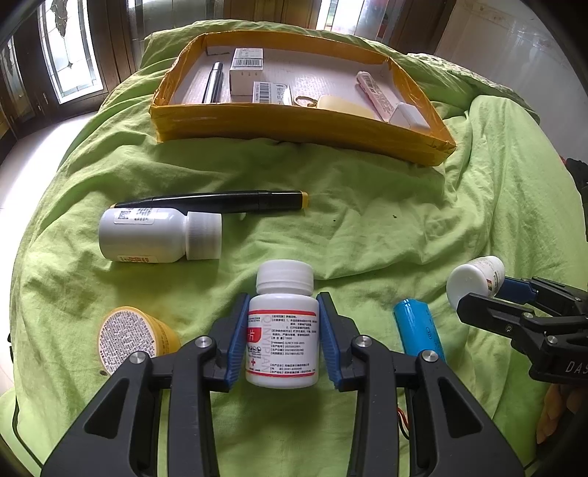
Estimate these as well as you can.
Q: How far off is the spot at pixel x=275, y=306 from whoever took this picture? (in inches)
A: It's 3.7 in away.
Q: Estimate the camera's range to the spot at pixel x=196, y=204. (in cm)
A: Its depth is about 13.9 cm.
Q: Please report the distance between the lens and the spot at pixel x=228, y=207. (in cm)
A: The camera is 14.6 cm from the spot at pixel x=228, y=207.
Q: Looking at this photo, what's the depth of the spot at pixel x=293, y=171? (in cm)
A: Around 17.2 cm.
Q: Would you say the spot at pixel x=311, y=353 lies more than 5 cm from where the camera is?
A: yes
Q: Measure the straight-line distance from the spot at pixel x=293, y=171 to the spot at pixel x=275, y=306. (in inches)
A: Close to 4.5 in.
